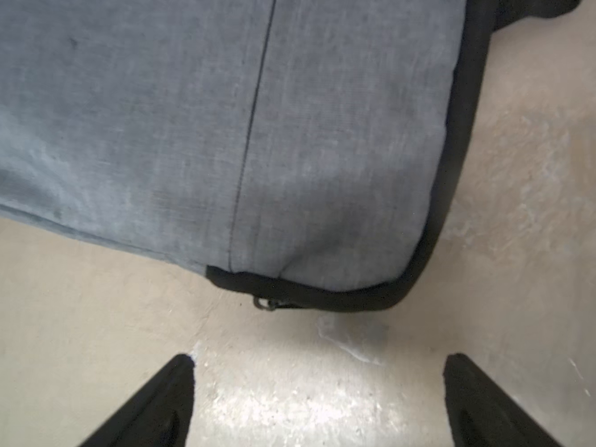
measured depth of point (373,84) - 10.7 cm
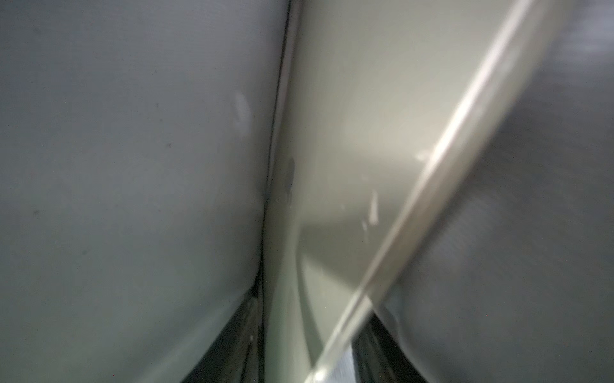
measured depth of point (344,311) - 8.4 cm
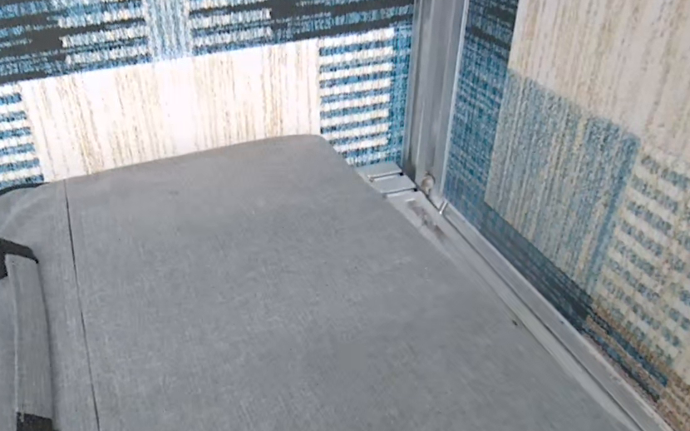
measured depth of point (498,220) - 51.1 cm
